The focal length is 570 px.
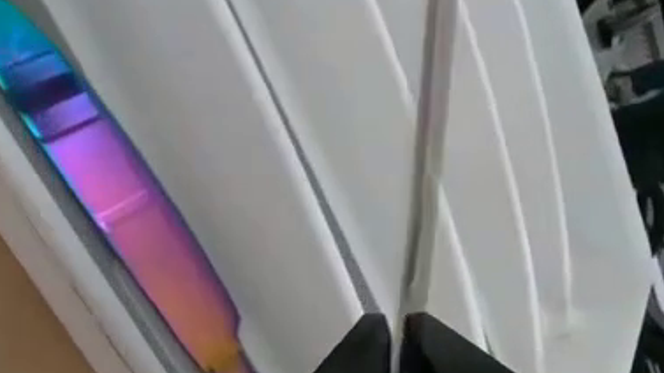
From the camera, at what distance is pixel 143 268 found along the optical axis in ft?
0.43

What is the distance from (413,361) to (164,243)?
73 mm

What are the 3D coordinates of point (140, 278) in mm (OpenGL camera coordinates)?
(-45, -22, -132)

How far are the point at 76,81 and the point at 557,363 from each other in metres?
0.26

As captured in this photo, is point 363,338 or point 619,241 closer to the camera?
point 363,338

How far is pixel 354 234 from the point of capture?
0.20m

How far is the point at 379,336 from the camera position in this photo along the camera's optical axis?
0.09m

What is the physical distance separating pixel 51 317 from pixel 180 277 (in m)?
0.03

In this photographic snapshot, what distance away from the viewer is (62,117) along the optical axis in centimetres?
12.8

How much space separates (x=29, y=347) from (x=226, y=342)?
4.4 cm

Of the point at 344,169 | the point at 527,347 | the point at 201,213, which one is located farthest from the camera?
the point at 527,347

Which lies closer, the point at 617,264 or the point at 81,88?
the point at 81,88

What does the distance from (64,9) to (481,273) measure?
0.644ft

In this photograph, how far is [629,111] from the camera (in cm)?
36.0

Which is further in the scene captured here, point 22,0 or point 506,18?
point 506,18

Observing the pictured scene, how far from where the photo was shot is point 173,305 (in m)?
0.14

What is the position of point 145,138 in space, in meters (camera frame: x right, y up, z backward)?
(-0.047, 0.012, -0.146)

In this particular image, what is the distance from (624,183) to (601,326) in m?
0.08

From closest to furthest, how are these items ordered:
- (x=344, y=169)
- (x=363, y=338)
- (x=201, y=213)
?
(x=363, y=338)
(x=201, y=213)
(x=344, y=169)

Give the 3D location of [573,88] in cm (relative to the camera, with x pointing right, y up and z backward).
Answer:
(12.4, 5.0, -29.6)

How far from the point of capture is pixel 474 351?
0.08 meters

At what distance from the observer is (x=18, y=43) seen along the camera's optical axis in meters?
0.12

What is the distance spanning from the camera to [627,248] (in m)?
0.32
